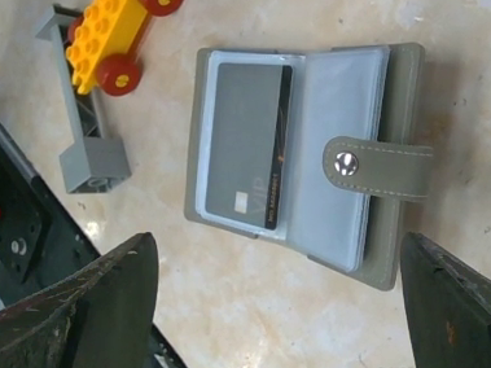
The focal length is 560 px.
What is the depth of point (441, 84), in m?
0.250
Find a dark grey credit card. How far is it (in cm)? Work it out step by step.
Pixel: (254, 84)
Edges: (241, 221), (255, 65)
Size in pixels = √((255 - 241)² + (221 - 65)²) = 157 px
Actual size ≈ 8.5 cm
Depth = focal length × actual size / size in pixels = 560 × 8.5 / 157 = 30.3 cm
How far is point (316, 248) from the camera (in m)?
0.263
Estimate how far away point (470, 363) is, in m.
0.093
